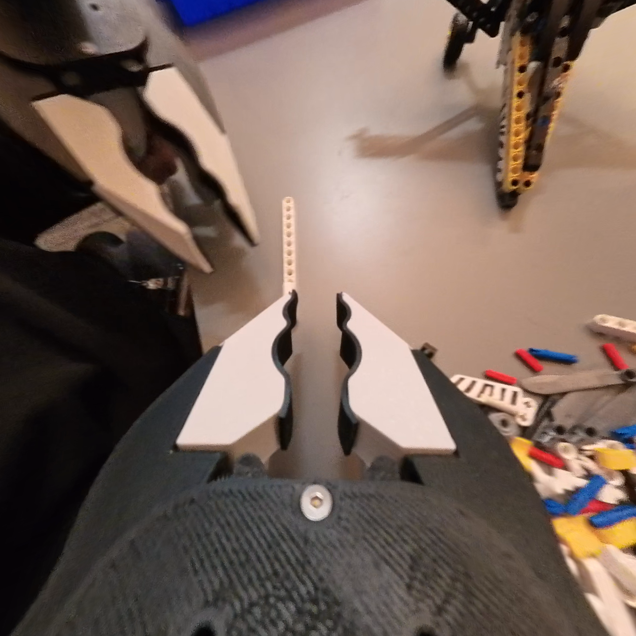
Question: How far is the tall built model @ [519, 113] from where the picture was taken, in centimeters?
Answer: 17.8

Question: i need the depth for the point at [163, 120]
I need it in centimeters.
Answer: 14.5

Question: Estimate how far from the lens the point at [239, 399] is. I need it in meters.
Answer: 0.075

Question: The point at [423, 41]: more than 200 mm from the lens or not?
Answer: Yes

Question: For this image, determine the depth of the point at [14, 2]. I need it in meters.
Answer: 0.117

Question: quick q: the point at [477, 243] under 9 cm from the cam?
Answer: No

